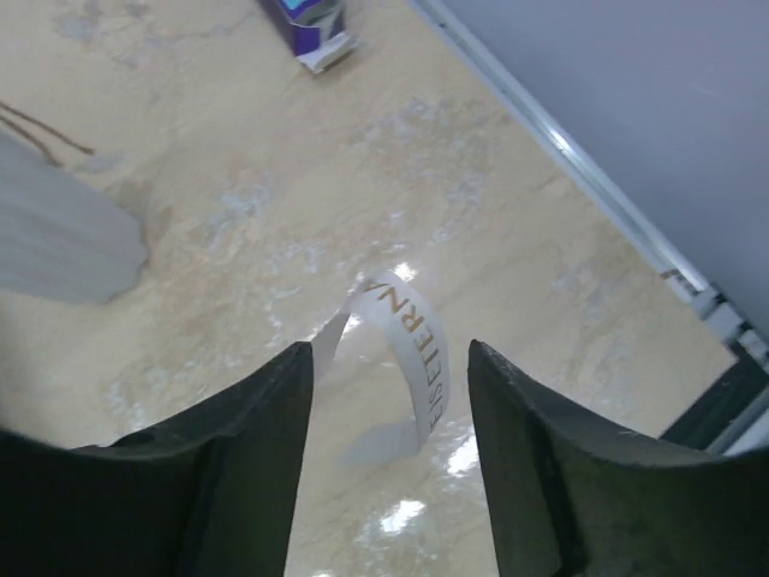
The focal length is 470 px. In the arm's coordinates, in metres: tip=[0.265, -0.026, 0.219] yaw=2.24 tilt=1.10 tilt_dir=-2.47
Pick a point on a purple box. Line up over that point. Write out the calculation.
Purple box: at (310, 24)
Spot straight below the gripper: (393, 380)
Offset right in the image: about -0.064 m
Offset up in the image: about 0.269 m
Image right, in the arm's axes = (cos(yaw), sin(yaw)) = (cos(2.24), sin(2.24)) = (-0.620, 0.784)
Image up, in the arm's axes = (-sin(yaw), cos(yaw)) = (-0.784, -0.620)
Move = offset right * image right + offset up * image up = -0.064 * (-0.620, 0.784) + 0.269 * (-0.784, -0.620) = (-0.171, -0.217) m
Goal = tip + move = (0.265, -0.026) + (-0.171, -0.217) = (0.094, -0.243) m
Distance to move = sqrt((-0.171)^2 + (-0.217)^2) = 0.276 m
Lined up already (within 0.02 m)? 0.276 >= 0.02, so no
